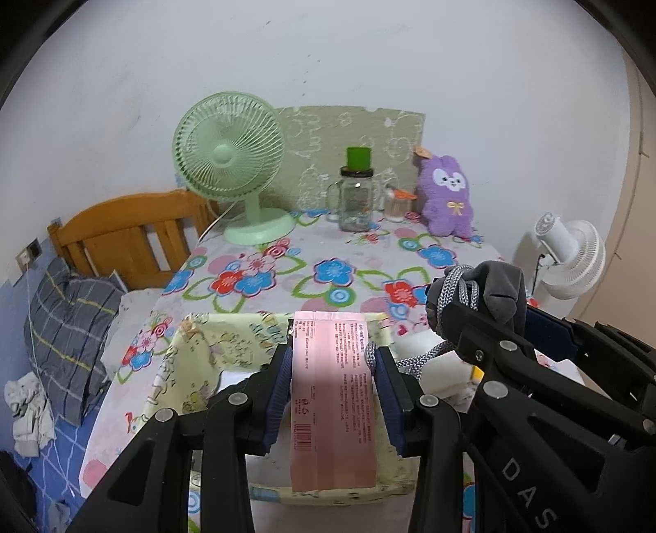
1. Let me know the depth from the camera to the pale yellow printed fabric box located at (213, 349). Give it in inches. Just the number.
9.6
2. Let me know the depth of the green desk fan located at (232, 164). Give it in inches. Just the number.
14.7
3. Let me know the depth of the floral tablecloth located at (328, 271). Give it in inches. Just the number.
17.4
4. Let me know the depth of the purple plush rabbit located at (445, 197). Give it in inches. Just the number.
20.4
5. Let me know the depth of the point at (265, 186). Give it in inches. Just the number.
17.5
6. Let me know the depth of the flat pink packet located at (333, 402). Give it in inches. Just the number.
4.2
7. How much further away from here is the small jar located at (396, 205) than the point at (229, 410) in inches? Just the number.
20.0
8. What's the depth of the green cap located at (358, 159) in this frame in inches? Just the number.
18.4
